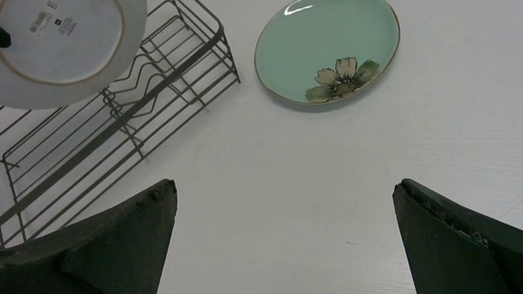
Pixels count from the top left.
Operator: Suppose the dish rack located at (x=169, y=80) gets nudged to the right in the picture; would it end up more centred?
Robot: Yes
Operator: To move the dish rack located at (x=169, y=80) away from the middle of the image, do I slide it right or left?
Robot: Left
